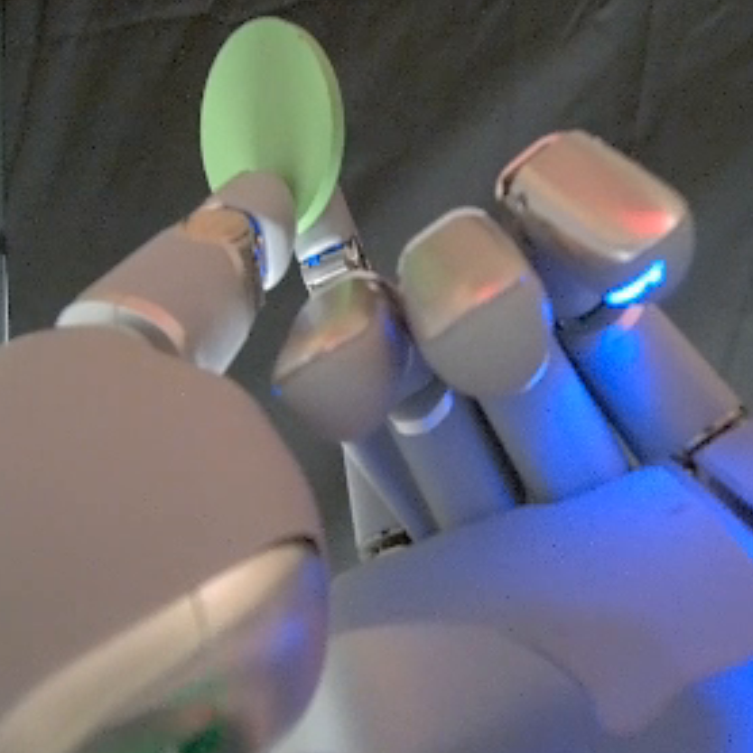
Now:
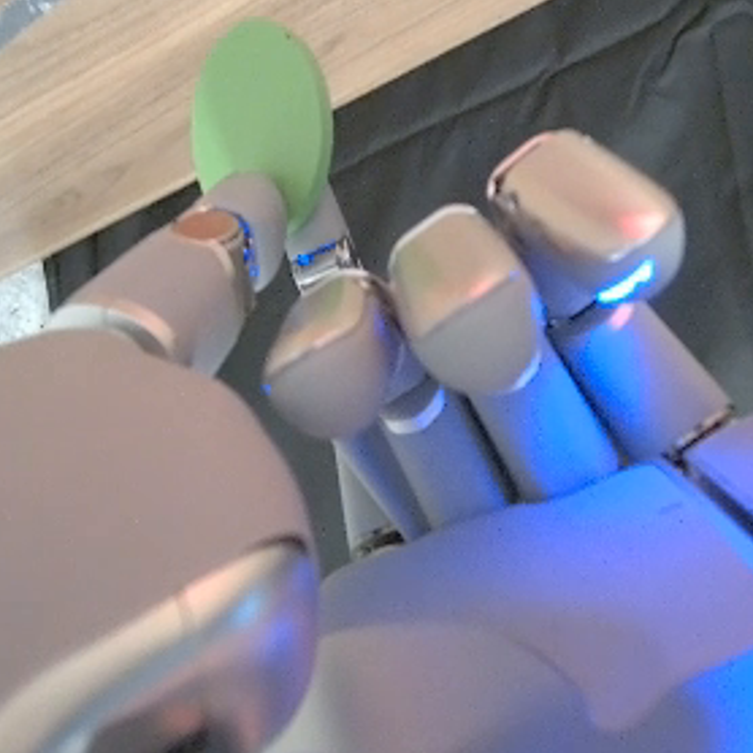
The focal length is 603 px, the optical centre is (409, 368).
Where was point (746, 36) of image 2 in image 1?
out of view
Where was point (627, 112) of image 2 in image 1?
[563, 32]
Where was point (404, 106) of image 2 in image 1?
out of view
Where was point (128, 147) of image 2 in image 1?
out of view
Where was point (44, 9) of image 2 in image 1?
out of view
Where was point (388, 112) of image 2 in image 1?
out of view
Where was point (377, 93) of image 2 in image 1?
out of view
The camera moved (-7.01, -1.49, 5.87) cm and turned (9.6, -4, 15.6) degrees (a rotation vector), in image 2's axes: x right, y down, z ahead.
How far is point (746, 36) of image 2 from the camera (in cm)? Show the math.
Match in image 1: out of view, so can't triangulate
Depth ~ 45.2 cm
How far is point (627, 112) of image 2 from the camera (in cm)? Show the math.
Match in image 1: (563, 32)
Lens distortion: small, but non-square pixels can throw off triangulation
Depth ~ 48.4 cm
